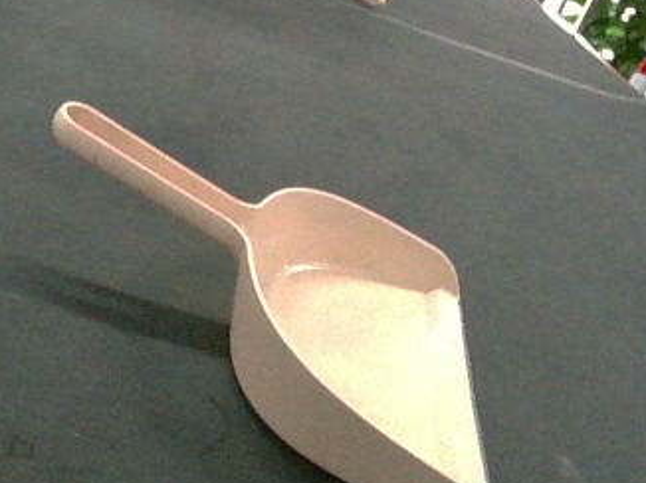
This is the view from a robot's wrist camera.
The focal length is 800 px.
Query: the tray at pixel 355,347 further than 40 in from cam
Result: no
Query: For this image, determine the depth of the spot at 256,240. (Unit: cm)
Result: 48.3 cm
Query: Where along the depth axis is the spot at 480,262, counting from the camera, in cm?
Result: 70.9 cm
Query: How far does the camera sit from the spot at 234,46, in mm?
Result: 1021 mm
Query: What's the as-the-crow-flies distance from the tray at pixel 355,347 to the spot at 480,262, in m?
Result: 0.240 m
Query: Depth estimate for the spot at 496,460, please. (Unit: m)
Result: 0.471 m
